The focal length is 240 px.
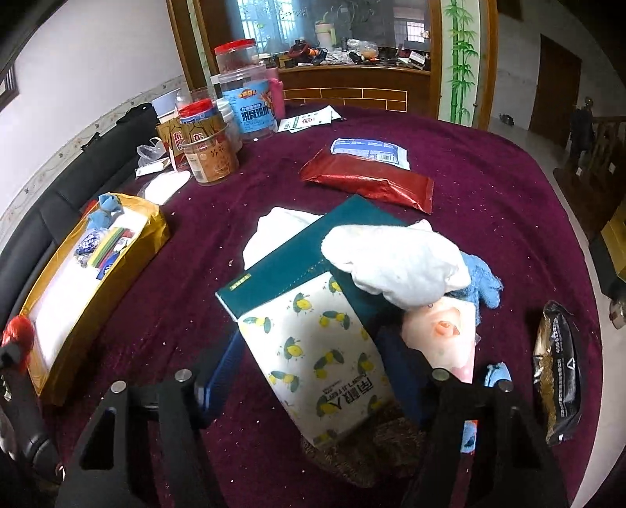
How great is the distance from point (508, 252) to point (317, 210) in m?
0.237

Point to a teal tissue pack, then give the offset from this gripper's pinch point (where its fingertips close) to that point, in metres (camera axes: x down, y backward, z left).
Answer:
[297,258], offset (-0.040, -0.037, 0.011)

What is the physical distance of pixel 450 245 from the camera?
0.446ft

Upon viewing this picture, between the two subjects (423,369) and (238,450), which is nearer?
(423,369)

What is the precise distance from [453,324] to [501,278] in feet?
0.402

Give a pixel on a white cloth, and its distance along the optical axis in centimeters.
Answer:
(395, 266), 11.5 centimeters

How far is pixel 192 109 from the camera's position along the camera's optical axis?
273mm

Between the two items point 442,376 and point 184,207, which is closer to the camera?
point 442,376

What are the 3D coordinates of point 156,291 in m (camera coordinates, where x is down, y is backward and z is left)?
(0.033, -0.232, 0.178)

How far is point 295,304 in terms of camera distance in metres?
0.110

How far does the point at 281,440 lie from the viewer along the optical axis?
5.34 inches

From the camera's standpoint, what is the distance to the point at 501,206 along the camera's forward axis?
0.258 m

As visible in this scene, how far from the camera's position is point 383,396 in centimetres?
9.6

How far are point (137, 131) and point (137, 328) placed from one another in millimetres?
1418

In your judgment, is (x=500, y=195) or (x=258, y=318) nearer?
(x=258, y=318)

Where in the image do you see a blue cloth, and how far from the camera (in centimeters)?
(483, 281), 15.0 centimeters

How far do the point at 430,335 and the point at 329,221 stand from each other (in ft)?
0.368

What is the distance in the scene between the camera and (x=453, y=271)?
0.130m

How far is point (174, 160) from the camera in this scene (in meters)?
0.396

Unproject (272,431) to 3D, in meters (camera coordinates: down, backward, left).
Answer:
(0.121, -0.141, 0.029)
